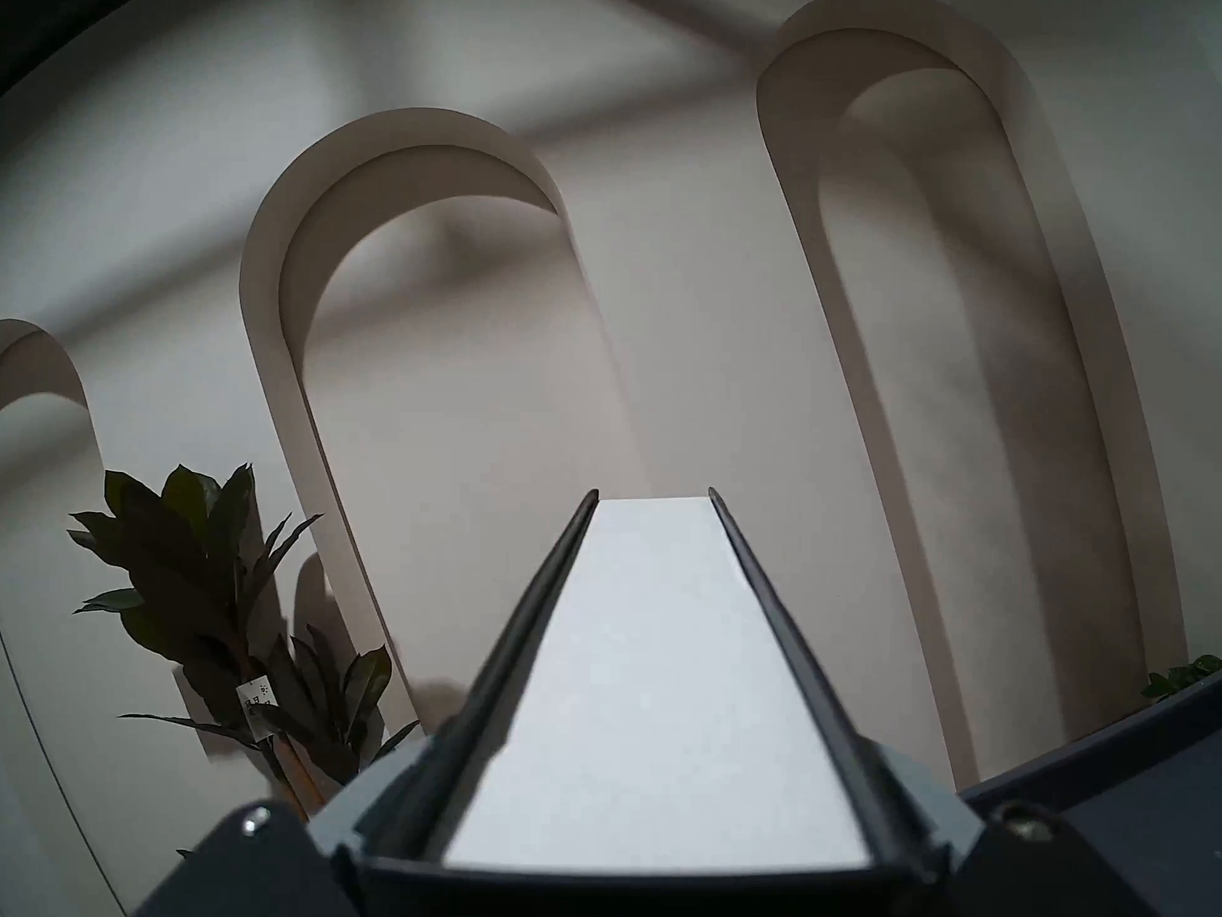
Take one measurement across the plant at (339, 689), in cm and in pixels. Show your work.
True span ~ 27.2 cm
Edge pixels: (294, 741), (376, 648)
Span in the image = sqrt((376 - 294)**2 + (741 - 648)**2) = 124 px
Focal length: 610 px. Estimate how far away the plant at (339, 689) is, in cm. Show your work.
Distance from the camera = focal length * true span / span in the image = 610 * 27.2 / 124 = 133.8 cm
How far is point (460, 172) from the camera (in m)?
1.488
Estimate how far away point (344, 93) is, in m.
1.275
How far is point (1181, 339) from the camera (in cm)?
143.9
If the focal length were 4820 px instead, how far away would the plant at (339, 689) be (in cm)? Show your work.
Distance from the camera = focal length * true span / span in the image = 4820 * 27.2 / 124 = 1057.3 cm
